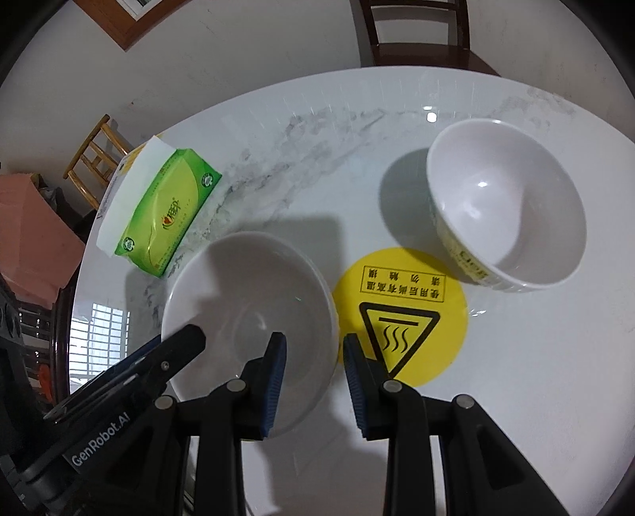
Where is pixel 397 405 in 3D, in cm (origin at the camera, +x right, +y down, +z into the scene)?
(2.6, 4.1, 6.6)

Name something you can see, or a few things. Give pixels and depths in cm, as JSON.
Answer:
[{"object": "round yellow warning sticker", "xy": [405, 317], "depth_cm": 15.4}, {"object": "patterned bowl", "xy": [507, 206], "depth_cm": 14.8}]

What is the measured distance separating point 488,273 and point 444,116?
19.5 cm

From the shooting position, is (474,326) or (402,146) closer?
(474,326)

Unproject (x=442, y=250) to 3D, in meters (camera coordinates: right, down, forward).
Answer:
(0.093, -0.017, 0.158)

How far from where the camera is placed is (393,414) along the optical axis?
6.5 centimetres

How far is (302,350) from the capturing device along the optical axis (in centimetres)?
15.5

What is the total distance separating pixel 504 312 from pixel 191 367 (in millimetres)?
219

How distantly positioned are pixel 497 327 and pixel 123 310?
1.306ft

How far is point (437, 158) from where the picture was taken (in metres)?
0.115

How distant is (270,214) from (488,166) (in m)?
0.187

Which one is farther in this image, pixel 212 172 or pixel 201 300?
pixel 212 172

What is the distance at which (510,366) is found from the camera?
12.0 cm

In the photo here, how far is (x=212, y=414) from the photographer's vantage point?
6.0cm

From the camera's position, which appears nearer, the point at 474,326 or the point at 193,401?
the point at 193,401

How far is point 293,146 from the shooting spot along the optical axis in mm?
228

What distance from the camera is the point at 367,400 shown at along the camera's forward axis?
7.2 cm

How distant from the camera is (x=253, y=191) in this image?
22.5cm
